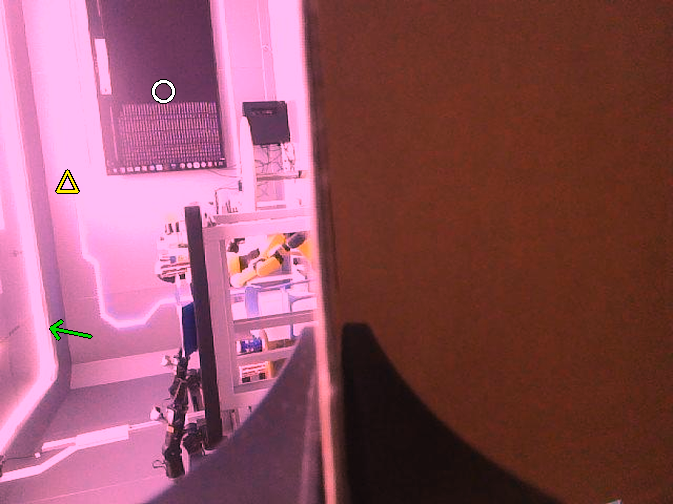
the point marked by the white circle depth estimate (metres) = 4.69
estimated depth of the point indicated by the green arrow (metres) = 4.58
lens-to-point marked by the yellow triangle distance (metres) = 4.65
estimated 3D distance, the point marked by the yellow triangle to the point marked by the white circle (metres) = 1.16
